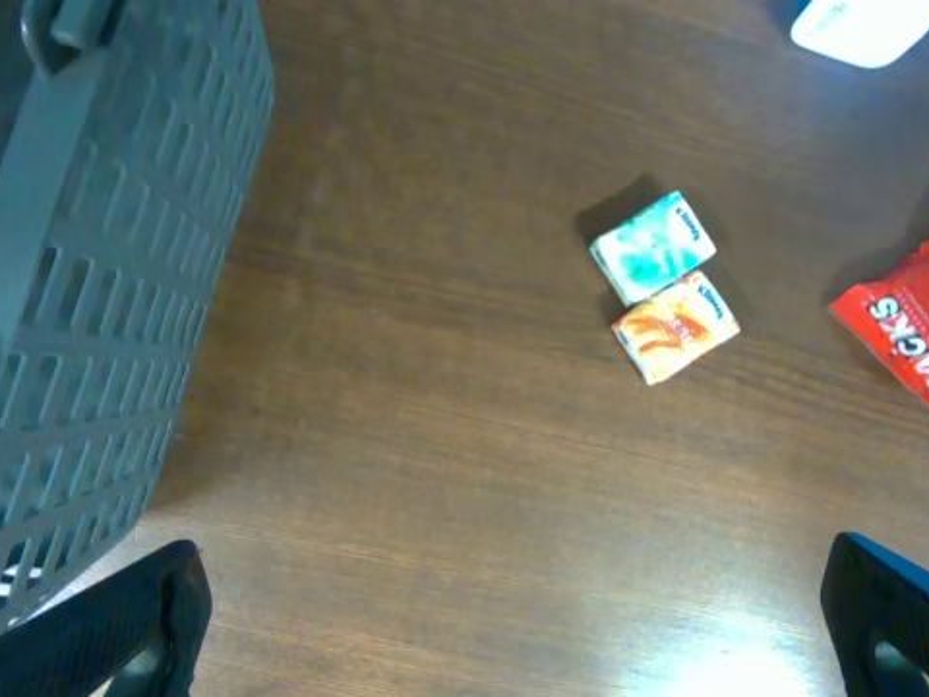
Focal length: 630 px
Relative to my fingers, the grey slatted basket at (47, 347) is on my left.
Moving straight along its axis, the tool tip reaches the level of the grey slatted basket after 5 inches.
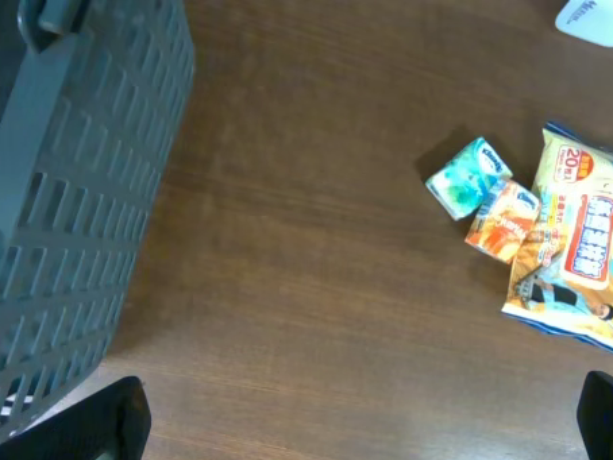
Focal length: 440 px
Relative to my fingers, the grey slatted basket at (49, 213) is on my left.
Moving straight along its axis, the tool tip reaches the level of the grey slatted basket after 5 inches.
